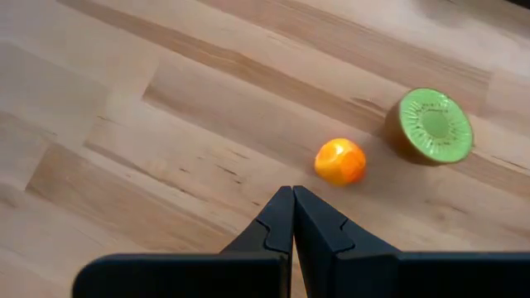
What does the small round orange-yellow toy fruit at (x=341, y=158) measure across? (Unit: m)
About 0.031 meters.
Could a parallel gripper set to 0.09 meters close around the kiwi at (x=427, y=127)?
Yes.
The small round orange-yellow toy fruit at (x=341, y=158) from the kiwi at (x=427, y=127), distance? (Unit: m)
About 0.054 meters.
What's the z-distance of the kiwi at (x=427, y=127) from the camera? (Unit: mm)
About 160 millimeters.
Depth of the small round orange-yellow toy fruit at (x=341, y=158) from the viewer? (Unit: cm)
About 16.4 centimeters.
